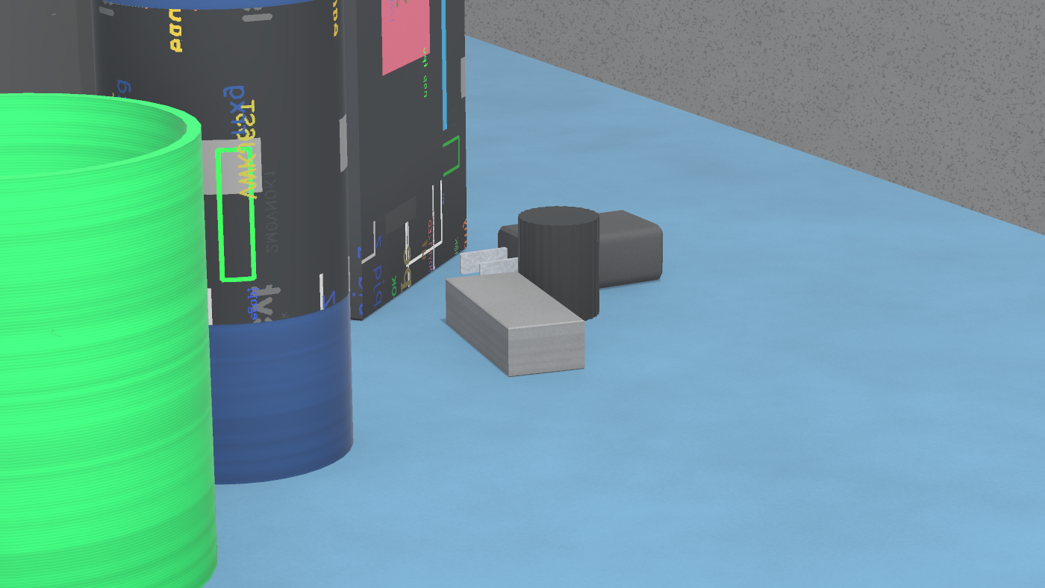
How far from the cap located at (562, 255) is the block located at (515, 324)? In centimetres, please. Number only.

5.0

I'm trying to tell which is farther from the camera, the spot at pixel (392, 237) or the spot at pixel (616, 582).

spot at pixel (392, 237)

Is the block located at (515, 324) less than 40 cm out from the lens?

no

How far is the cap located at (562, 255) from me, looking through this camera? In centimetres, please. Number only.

75.1

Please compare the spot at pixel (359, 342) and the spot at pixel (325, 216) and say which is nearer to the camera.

spot at pixel (325, 216)

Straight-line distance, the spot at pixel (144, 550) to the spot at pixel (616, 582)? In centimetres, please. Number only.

10.2

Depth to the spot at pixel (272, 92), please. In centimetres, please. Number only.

60.4

